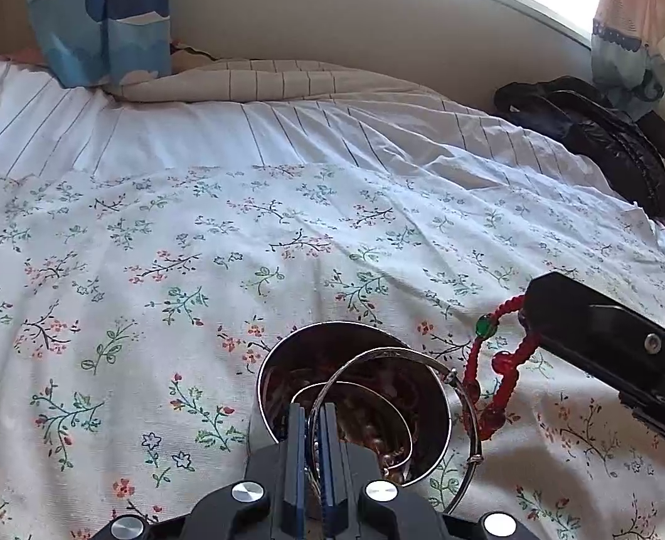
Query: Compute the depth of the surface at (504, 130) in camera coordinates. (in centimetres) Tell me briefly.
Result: 73.0 centimetres.
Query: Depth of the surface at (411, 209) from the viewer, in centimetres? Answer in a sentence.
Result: The depth is 42.3 centimetres.
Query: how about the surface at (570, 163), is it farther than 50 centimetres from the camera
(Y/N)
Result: Y
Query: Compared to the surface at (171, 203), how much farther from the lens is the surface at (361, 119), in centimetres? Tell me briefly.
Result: Just about 31.4 centimetres.
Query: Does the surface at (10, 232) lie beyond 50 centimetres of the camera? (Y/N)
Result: N
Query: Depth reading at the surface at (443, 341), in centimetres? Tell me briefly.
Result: 25.2 centimetres or so.
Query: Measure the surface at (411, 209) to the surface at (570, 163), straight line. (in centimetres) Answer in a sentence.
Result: The distance is about 55.0 centimetres.
